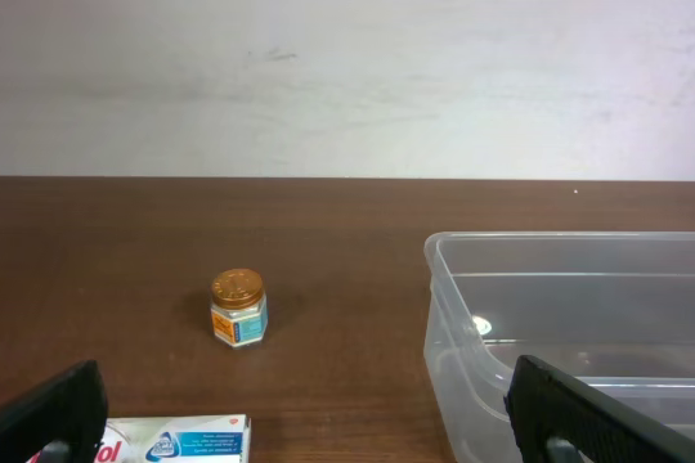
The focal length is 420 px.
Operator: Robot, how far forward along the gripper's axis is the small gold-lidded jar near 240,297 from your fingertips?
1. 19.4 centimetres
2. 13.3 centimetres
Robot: 1
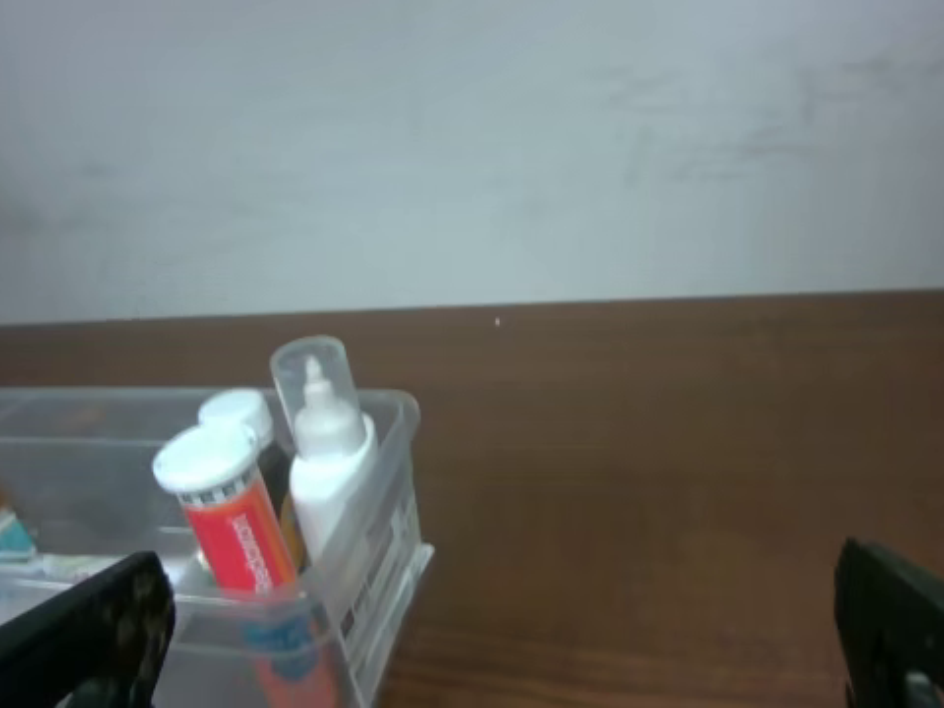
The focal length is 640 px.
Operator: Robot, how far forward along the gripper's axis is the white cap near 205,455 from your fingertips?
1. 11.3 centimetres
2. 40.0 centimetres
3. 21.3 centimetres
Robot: 1
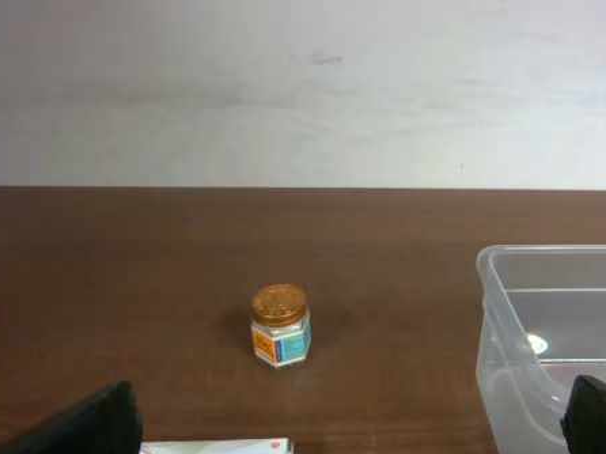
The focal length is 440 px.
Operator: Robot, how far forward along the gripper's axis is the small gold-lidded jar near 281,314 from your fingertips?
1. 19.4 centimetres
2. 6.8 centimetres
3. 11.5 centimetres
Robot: 1
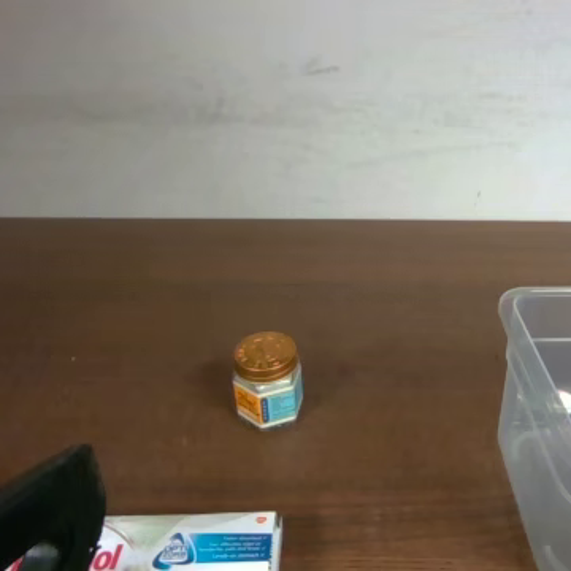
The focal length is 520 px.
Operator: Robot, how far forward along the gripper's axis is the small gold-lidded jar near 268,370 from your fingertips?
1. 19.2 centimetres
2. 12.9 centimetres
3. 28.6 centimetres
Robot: 1
